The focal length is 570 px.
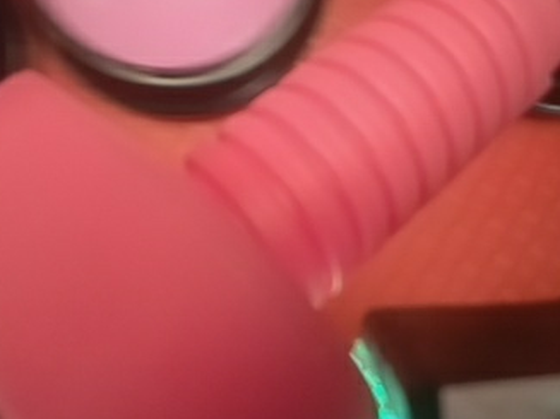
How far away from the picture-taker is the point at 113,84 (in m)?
0.155

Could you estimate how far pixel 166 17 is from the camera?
137mm

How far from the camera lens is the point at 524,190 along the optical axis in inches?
7.05

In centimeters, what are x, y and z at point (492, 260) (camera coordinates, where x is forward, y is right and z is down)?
(18.0, 6.8, 1.6)

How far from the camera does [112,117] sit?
16.9 centimetres

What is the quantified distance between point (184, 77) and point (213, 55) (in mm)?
12

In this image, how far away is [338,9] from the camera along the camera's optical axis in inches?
6.73

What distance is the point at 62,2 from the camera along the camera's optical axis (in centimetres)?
13.5

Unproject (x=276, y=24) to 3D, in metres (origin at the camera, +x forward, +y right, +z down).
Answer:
(0.143, -0.001, -0.047)

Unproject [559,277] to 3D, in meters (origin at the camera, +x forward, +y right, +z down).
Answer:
(0.183, 0.091, 0.022)

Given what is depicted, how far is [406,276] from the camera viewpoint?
0.178 meters

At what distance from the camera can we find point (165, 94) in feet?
0.505

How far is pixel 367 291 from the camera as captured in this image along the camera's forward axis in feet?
0.581
